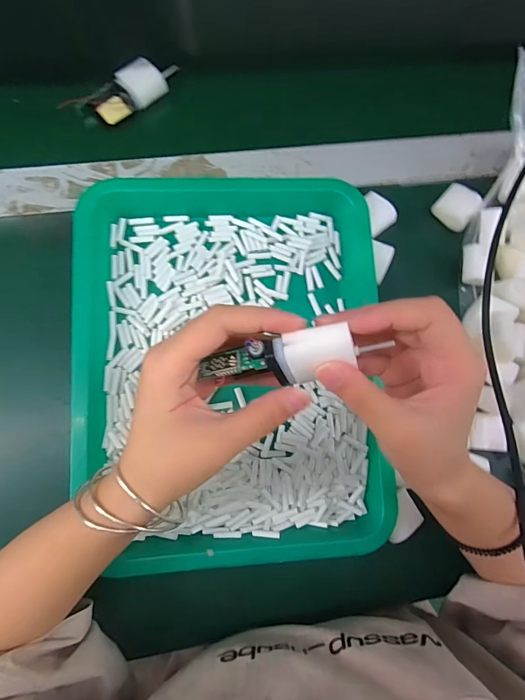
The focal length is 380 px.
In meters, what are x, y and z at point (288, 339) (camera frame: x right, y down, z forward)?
(0.013, -0.005, 0.190)

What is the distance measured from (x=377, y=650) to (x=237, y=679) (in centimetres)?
9.3

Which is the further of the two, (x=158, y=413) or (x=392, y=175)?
(x=392, y=175)

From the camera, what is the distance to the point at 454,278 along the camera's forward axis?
15.08 inches

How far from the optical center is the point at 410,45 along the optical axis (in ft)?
4.030

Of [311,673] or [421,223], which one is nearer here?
[311,673]

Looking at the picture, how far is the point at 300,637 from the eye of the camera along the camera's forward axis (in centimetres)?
27.2

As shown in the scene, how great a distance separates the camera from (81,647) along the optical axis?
25.6 centimetres

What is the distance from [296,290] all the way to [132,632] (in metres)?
0.321

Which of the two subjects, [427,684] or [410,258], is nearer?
[427,684]

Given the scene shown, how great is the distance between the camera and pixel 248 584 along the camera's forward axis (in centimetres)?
35.6

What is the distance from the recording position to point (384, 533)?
31.1cm

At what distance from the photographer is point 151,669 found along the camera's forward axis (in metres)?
0.377

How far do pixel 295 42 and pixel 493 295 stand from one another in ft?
4.311

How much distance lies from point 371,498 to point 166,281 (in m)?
0.265

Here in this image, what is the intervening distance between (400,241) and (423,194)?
0.060 metres

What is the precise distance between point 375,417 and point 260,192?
0.880ft

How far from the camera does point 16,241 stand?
1.211 ft

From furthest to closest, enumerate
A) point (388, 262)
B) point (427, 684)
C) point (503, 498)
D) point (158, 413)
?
point (388, 262), point (503, 498), point (427, 684), point (158, 413)

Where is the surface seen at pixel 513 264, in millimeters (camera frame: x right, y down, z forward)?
(239, -82, 367)

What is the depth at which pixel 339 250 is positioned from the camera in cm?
37.6

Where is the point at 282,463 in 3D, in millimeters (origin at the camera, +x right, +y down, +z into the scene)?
(17, 99, 331)

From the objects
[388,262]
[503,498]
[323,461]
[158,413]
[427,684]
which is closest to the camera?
[158,413]
